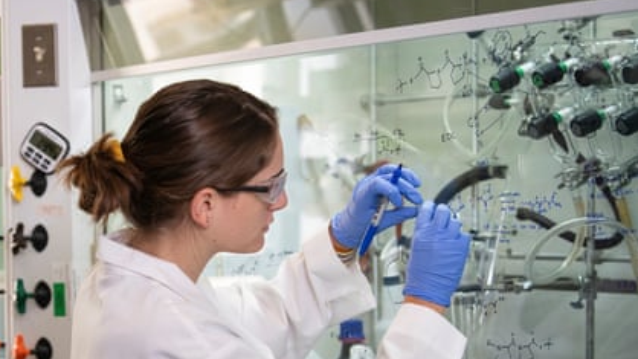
Q1. Can you measure the black rubber hose seen at x=568, y=234 to the plastic bottle seen at x=345, y=353?
a: 77 centimetres
b: 44 centimetres
A1. b

Q2. The blue marker pen seen at x=377, y=216: how long?
a: 8 centimetres
b: 14 centimetres
A2. b

Q3. Find the distance between the black rubber hose seen at x=568, y=234 and the camera.
a: 125 centimetres
b: 79 centimetres
c: 195 centimetres
d: 51 centimetres
A3. c

Q4. The plastic bottle seen at x=345, y=353 and the blue marker pen seen at x=377, y=216: which is further from the camera?
a: the blue marker pen
b: the plastic bottle
A4. b

Q5. From this vantage point, how far off is the clear tubing seen at x=579, y=242?
a: 105 centimetres
b: 195 centimetres
A5. b

